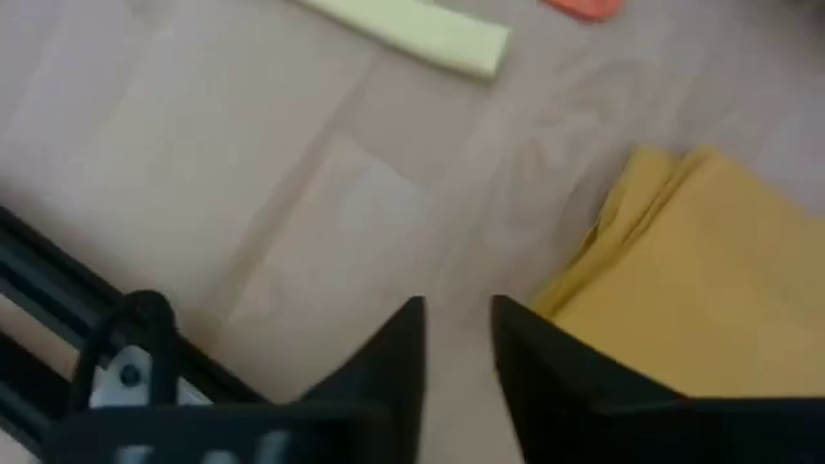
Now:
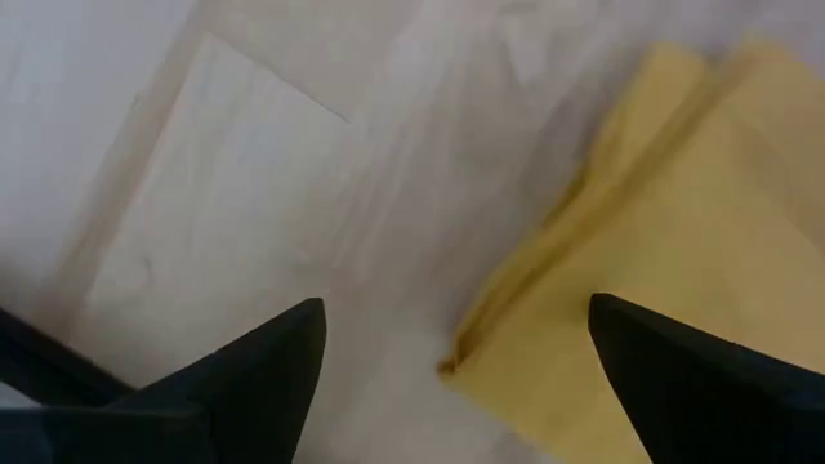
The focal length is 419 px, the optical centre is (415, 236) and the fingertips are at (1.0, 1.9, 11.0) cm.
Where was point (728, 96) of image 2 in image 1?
[690, 182]
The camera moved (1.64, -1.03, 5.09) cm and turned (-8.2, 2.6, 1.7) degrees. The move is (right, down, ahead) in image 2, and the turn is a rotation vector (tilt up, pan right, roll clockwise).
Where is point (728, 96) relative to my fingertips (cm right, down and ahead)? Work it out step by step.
Match in image 1: (690, 182)
Lens distortion: small
With the camera's turn undone = (690, 182) rotated by (8.2, -2.6, -1.7) degrees = (669, 114)
Parallax in x = 669 - 728 = -59 px
Pixels from centre = 669 - 415 = 254 px
Depth = (focal length · move right - pixels from centre · move ahead) / parallax = (419 · 1.64 - 254 · 5.09) / (-59) = (687.16 - 1292.86) / (-59) = -605.7 / (-59) = 10.3 cm
Right of the camera = (x - centre x) · depth / focal length = (728 - 415) · 10.3 / 419 = 7.7 cm
Down from the camera = (y - centre y) · depth / focal length = (96 - 236) · 10.3 / 419 = -3.4 cm
Offset = (right, down, depth) - fingertips = (7.7, -3.4, 10.3) - (1.0, 1.9, 11.0) = (6.7, -5.3, -0.7) cm
Would the fingertips close on that exact spot? no
